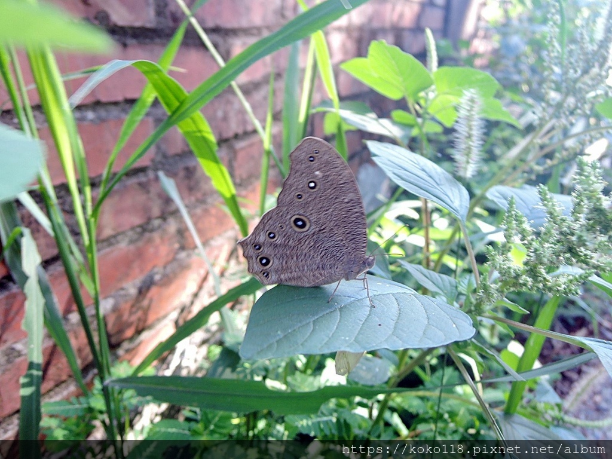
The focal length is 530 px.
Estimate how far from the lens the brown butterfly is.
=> 15.5 cm
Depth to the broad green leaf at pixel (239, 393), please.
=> 15.9 cm
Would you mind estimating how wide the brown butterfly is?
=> 4.1 cm
